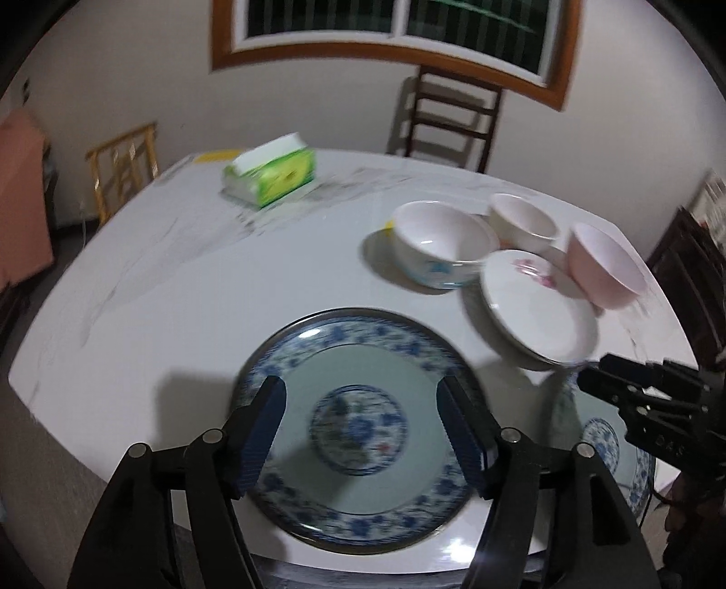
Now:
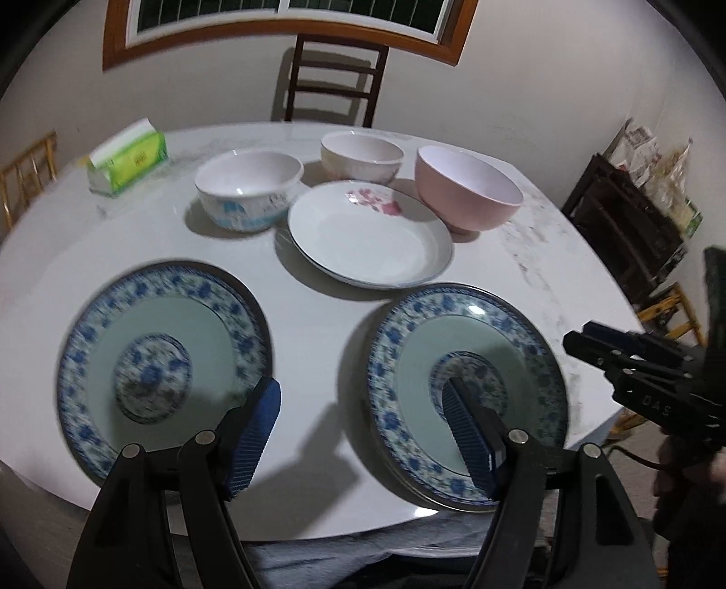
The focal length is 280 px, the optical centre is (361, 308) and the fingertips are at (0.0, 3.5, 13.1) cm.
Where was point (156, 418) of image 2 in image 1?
[366, 471]
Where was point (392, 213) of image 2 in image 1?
[548, 285]
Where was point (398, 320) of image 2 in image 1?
[565, 392]
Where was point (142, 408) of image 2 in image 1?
[349, 460]
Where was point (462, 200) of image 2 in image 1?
[605, 284]
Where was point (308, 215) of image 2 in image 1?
[494, 283]
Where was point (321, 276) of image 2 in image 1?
[506, 344]
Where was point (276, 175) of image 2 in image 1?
[462, 236]
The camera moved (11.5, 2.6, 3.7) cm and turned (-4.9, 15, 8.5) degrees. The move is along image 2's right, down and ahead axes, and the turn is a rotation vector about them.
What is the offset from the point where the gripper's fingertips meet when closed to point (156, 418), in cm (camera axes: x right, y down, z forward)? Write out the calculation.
In image 1: (366, 471)
Lens distortion: too large to triangulate
Depth by eye ~ 14.2 cm
Right of the camera ~ -14.0 cm
Down from the camera ~ 7.6 cm
Offset = (right, down, depth) - fingertips = (-14.0, 7.6, 14.2) - (0.0, 3.5, 13.1) = (-14.0, 4.1, 1.1) cm
Between the fingers? no
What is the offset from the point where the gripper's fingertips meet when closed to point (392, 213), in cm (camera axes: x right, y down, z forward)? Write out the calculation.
In image 1: (548, 285)
Lens distortion: too large to triangulate
Depth by eye ~ 32.5 cm
Right of the camera ~ 3.7 cm
Down from the camera ~ -11.5 cm
Offset = (right, down, depth) - fingertips = (3.7, -11.5, 32.5) - (0.0, 3.5, 13.1) = (3.7, -15.0, 19.4) cm
Between the fingers? no
